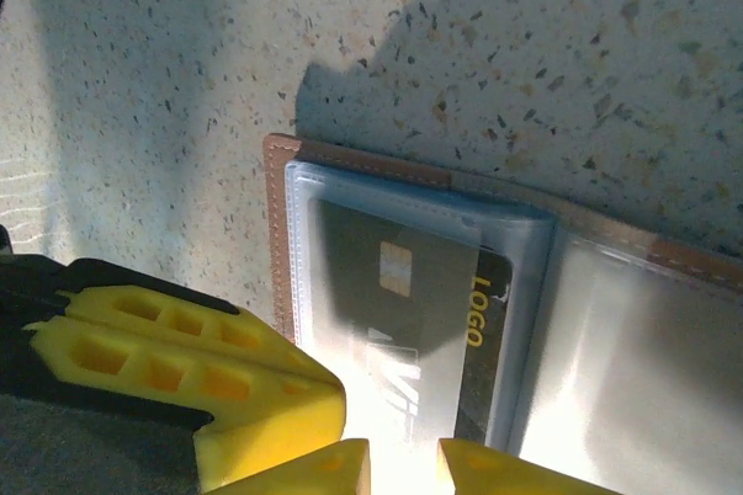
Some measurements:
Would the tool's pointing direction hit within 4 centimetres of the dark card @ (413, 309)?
yes
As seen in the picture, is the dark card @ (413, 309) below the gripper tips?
no
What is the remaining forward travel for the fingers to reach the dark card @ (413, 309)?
2 centimetres
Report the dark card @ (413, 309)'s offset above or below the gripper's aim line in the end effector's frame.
up by 2 centimetres
